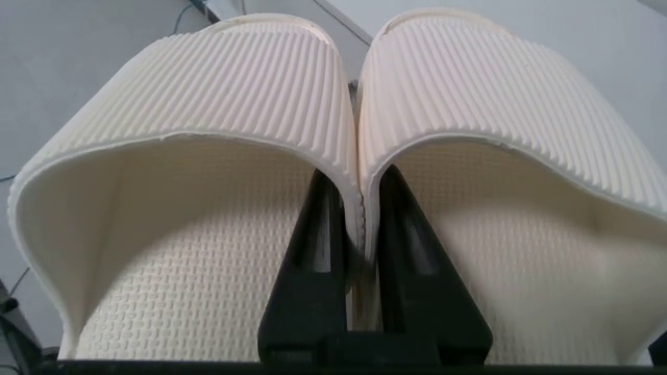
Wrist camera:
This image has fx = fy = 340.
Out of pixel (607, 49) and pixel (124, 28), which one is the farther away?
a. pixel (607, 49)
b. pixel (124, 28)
b.
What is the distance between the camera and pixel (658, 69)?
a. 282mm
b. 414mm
b.
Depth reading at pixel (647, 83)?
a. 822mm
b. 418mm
b.
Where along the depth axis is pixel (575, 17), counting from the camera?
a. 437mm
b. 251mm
a.
